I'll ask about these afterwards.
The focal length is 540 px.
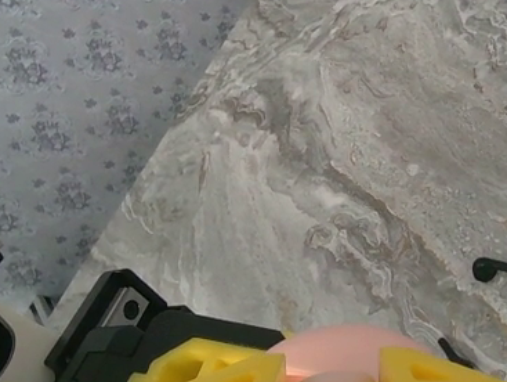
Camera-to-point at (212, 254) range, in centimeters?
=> 54cm.
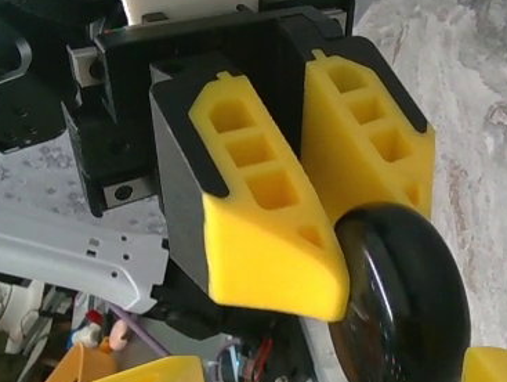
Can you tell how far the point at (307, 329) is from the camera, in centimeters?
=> 55cm.
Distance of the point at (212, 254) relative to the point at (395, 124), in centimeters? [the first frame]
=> 22cm.
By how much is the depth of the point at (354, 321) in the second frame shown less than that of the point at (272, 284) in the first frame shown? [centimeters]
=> 36cm.
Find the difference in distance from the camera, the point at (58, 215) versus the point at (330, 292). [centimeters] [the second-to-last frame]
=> 29cm.
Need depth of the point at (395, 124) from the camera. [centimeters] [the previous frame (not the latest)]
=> 44cm.
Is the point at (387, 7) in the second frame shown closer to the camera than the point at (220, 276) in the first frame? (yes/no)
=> No.
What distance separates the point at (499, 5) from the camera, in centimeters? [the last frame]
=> 47cm.
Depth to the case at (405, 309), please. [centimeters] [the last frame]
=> 10cm.
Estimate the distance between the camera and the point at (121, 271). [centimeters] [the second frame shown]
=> 50cm.
